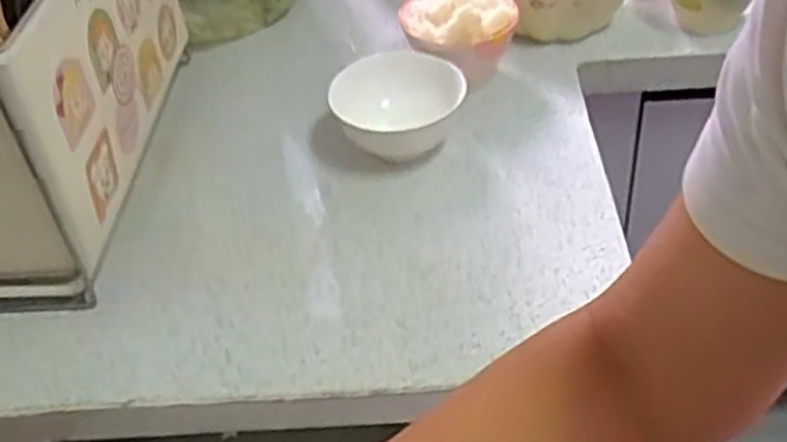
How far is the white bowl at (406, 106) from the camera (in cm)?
81.7
